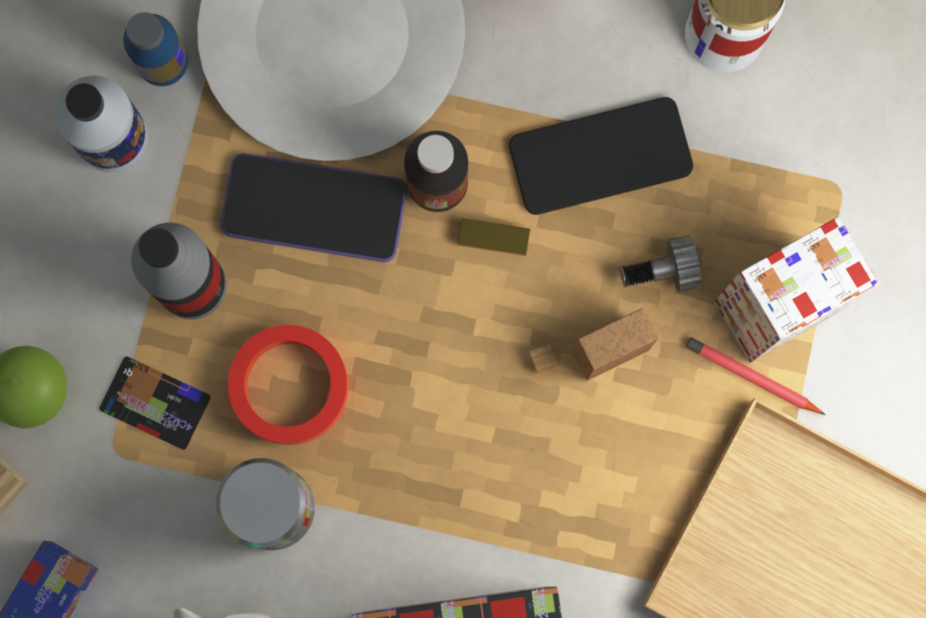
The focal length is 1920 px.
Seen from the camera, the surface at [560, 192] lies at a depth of 1.72 m.
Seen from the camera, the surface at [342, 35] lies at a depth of 1.74 m.
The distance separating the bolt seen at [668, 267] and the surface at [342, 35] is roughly 0.37 m.
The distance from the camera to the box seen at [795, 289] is 1.55 m.
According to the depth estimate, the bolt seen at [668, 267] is 1.68 m from the camera.
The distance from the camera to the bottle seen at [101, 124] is 1.62 m.
